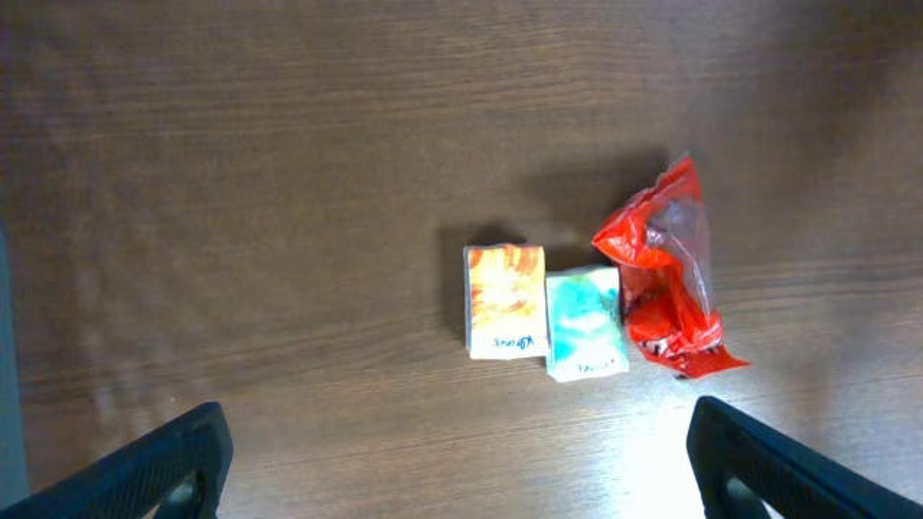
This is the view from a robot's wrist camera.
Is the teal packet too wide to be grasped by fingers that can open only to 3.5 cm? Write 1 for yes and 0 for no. 1
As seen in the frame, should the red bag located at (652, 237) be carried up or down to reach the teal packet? down
